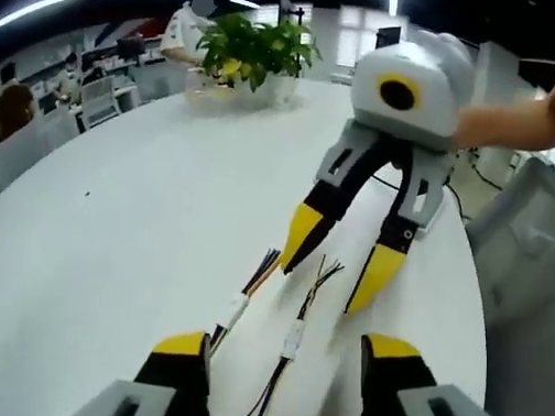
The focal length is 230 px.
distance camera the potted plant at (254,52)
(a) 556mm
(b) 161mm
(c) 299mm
(a) 556mm
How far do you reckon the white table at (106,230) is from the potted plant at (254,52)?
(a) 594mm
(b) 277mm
(a) 594mm
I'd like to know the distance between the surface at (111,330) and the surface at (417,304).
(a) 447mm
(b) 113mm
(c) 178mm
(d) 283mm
(d) 283mm
